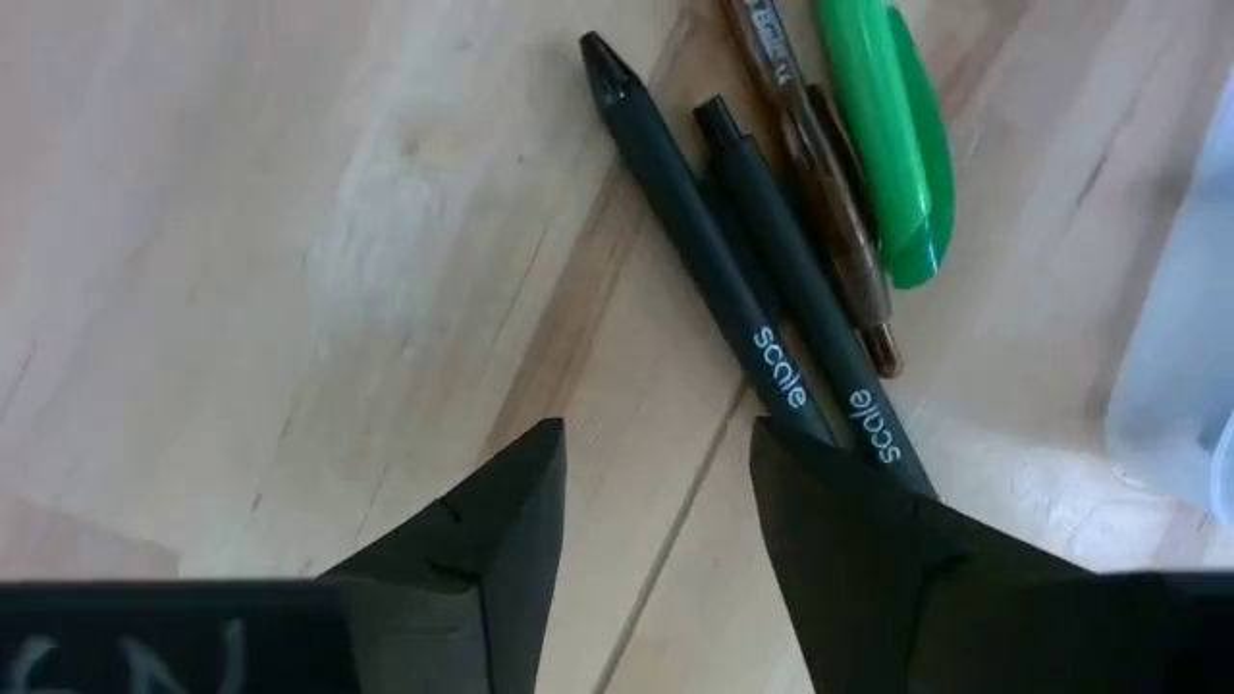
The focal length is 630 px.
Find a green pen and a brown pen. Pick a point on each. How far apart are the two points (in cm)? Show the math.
Green pen: pixel (880, 80), depth ≈ 12.0 cm
Brown pen: pixel (816, 151), depth ≈ 12.3 cm
Gap in the image plane ≈ 1.7 cm
Depth gap = 12.3 - 12.0 = 0.3 cm
Total distance = √(gap in the image plane² + depth gap²) = √(1.7² + 0.3²) = 1.7 cm
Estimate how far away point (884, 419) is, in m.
0.130
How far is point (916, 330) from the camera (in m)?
0.139
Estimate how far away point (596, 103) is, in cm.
11.7
